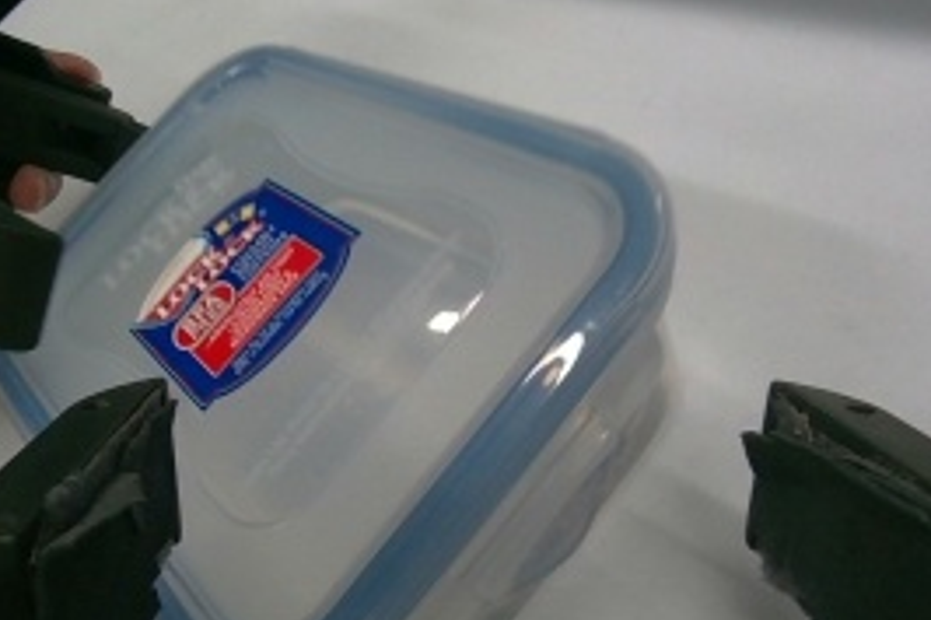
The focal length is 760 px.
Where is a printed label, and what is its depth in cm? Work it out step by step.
Pixel: (236, 295)
Endpoints: (164, 366), (317, 212)
Size in the image = √((317 − 164)² + (366 − 212)²) = 217 px
Physical size ≈ 3.6 cm
Distance from the camera = focal length × physical size / size in the image = 760 × 3.6 / 217 = 12.6 cm
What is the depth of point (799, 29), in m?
0.163
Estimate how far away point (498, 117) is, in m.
0.117
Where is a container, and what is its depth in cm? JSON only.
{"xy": [369, 250], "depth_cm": 11.6}
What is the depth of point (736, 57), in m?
0.168
